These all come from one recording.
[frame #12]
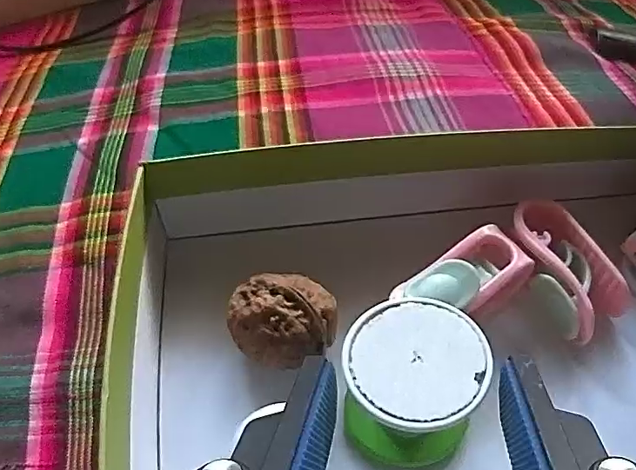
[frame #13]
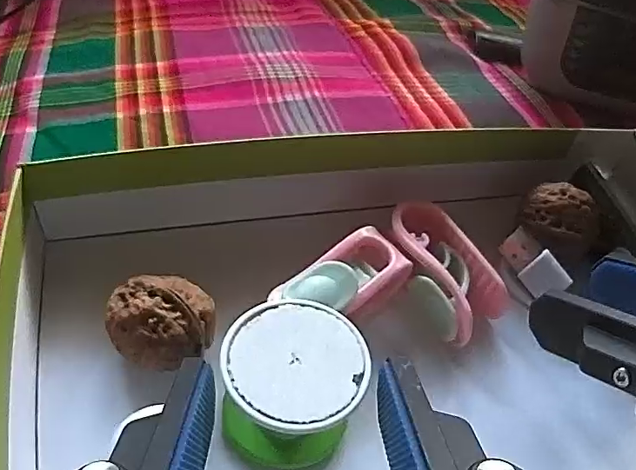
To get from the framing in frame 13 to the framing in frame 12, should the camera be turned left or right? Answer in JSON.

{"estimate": "left"}

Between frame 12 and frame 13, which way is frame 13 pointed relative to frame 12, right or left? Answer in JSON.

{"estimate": "right"}

